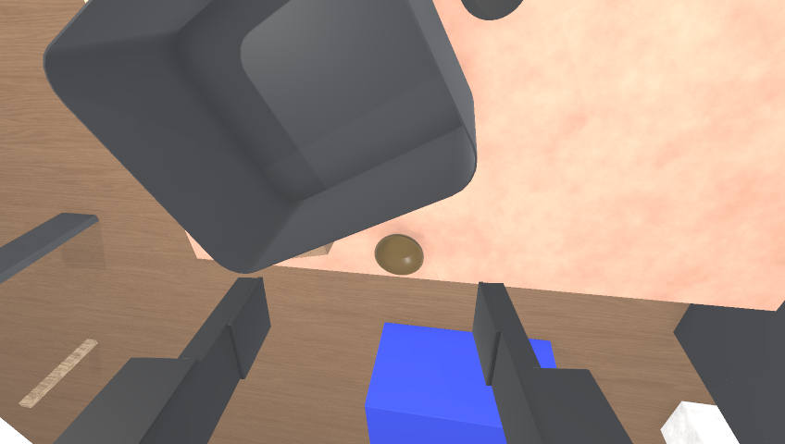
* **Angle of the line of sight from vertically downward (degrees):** 35
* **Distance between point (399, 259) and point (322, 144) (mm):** 255
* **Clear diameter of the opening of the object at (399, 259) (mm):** 87
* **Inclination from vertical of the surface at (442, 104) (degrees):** 90
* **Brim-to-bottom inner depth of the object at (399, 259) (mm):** 24
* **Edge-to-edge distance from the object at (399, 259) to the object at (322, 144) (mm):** 116
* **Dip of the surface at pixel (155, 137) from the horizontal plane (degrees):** 90
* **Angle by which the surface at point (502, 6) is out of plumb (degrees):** 32
